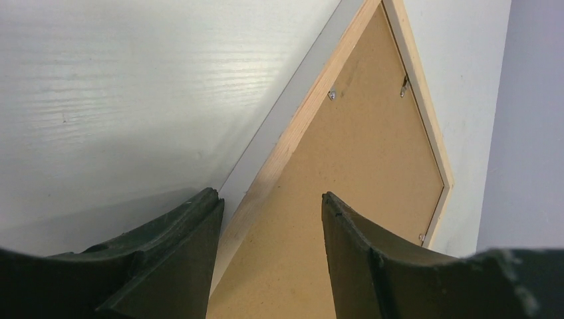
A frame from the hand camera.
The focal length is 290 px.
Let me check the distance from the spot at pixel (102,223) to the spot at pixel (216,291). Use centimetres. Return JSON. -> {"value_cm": 7.0}
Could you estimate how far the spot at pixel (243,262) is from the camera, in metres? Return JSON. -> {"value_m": 0.168}
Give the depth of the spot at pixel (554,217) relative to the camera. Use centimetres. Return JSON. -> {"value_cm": 65.2}
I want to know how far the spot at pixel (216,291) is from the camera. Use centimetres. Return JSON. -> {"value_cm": 15.6}
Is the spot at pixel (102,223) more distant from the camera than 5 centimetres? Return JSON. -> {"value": true}
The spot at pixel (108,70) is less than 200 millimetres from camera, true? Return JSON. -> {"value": true}
